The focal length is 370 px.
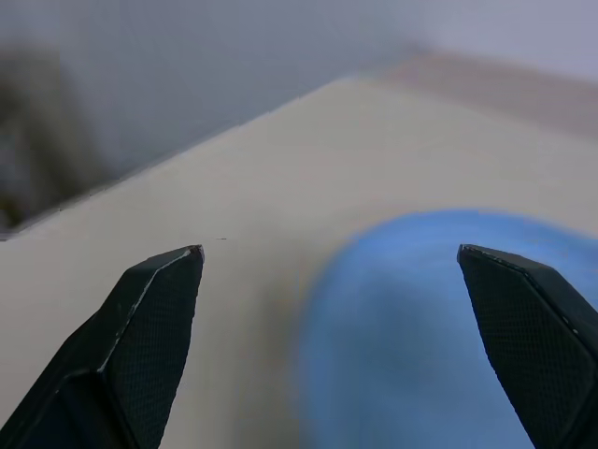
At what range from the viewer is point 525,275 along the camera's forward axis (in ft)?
0.244

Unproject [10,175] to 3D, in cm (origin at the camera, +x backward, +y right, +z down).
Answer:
(-83.1, -66.8, -11.5)

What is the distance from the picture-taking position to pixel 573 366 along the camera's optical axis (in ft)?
0.199

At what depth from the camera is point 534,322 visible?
0.070 metres

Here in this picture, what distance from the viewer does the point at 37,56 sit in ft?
2.866

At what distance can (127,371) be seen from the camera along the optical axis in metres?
0.061

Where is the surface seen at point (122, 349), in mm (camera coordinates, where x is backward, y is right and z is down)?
(-61, -30, 21)

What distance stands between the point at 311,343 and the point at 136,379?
0.339 feet

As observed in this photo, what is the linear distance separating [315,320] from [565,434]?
114 millimetres

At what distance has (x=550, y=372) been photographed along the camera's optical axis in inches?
2.60

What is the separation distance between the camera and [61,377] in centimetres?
5.5

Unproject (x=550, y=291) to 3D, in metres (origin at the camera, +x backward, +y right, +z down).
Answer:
(-0.069, 0.048, 0.013)

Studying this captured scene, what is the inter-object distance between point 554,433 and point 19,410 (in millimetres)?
89

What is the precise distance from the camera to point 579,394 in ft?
0.196

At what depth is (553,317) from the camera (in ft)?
0.214

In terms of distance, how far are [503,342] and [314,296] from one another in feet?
0.354

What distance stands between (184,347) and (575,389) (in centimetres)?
7.8

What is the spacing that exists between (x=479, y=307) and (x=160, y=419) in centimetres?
7.8
